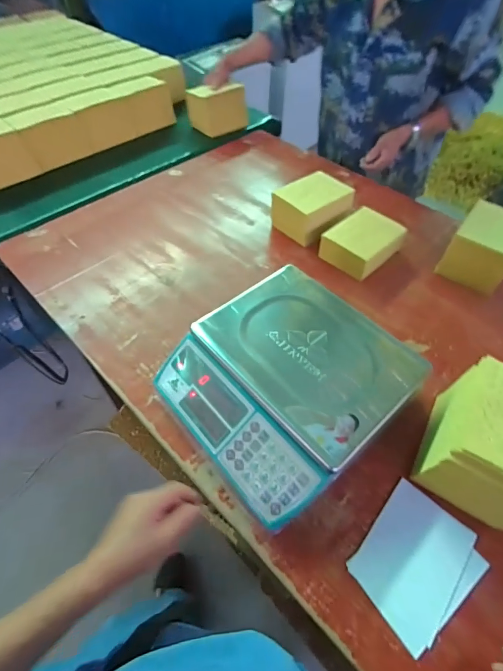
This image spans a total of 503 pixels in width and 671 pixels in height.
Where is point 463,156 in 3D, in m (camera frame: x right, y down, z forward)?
(1.412, -1.189, 2.291)

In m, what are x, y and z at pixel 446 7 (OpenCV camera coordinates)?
(0.446, -0.750, 0.787)

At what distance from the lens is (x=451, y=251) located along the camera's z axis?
2.312ft

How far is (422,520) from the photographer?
465 millimetres

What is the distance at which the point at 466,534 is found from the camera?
18.07 inches

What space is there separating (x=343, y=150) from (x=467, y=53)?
0.36m

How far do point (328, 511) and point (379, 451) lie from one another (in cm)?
11.1

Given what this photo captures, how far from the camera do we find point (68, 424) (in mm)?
1405

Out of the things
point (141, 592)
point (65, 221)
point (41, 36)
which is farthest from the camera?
point (41, 36)

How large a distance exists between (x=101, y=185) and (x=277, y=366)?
30.58 inches

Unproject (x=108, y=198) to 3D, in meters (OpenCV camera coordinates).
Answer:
(-0.386, -0.369, 0.930)

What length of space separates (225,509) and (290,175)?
892 millimetres

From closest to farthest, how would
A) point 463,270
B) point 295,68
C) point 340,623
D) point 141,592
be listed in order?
point 340,623 < point 463,270 < point 141,592 < point 295,68

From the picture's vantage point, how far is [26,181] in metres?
0.97

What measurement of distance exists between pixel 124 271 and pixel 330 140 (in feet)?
2.71

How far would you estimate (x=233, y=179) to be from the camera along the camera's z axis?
1.00 m

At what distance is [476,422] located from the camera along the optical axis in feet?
1.37

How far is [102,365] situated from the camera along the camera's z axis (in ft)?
1.99

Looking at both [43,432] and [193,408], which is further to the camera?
[43,432]

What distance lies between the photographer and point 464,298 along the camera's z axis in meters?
0.71

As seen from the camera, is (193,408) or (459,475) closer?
(459,475)

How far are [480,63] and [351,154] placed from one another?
358mm
